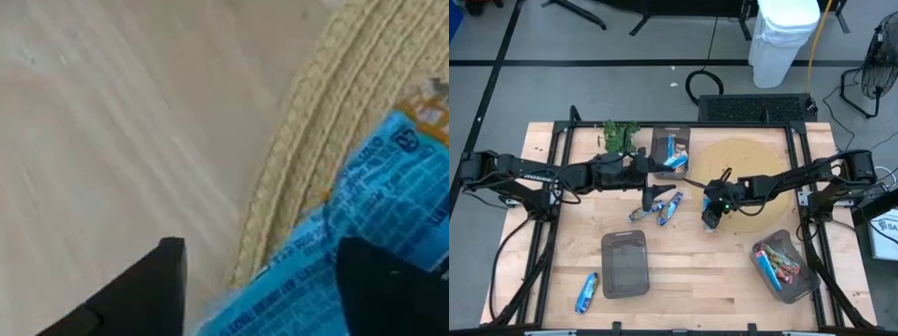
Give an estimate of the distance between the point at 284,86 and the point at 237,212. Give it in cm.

3.2 cm

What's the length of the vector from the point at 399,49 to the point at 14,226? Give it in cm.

10.8 cm

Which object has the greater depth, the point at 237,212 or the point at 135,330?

the point at 237,212

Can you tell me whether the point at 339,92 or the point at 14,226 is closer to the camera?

the point at 339,92

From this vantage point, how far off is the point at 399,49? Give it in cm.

11.5 cm

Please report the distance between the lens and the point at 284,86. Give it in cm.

12.2 cm

